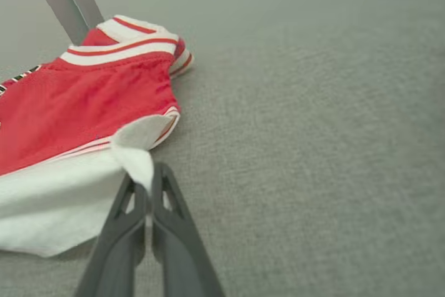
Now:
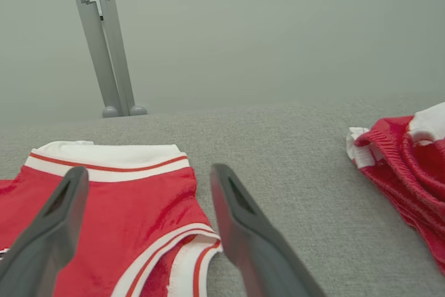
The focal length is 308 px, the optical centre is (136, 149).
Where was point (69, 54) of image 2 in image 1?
[32, 21]
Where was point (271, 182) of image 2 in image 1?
[341, 165]
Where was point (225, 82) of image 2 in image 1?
[231, 6]
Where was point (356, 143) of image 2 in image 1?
out of view
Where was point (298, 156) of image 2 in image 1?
[378, 100]
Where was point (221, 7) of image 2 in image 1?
out of view
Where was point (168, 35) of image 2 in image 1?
out of view
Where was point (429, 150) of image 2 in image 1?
out of view
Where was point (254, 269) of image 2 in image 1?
on the gripper
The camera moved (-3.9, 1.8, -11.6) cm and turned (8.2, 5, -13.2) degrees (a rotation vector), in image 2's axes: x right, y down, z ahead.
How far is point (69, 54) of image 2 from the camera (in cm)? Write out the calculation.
Same point in image 1: (32, 21)
Lens distortion: small
With the camera's turn undone = (32, 21) rotated by (-8.2, -5, 13.2) degrees = (34, 44)
Parallax in x = 34 − 69 = -35 px
Pixels from centre = 34 − 136 = -102 px
Depth = (focal length × move right − pixels from centre × move ahead) / parallax = (308 × (-3.9) − (-102) × (-11.6)) / (-35) = (-1201.2 − 1183.2) / (-35) = -2384.4 / (-35) = 68.1 cm
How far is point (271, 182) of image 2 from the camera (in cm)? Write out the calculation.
Same point in image 1: (341, 165)
Lens distortion: small
With the camera's turn undone = (341, 165) rotated by (-8.2, -5, 13.2) degrees = (296, 250)
Parallax in y = 250 − 182 = 68 px
Pixels from centre = 250 − 149 = 101 px
Depth = (focal length × move down − pixels from centre × move ahead) / parallax = (308 × 1.8 − 101 × (-11.6)) / 68 = (554.4 − (-1171.6)) / 68 = 1726 / 68 = 25.4 cm
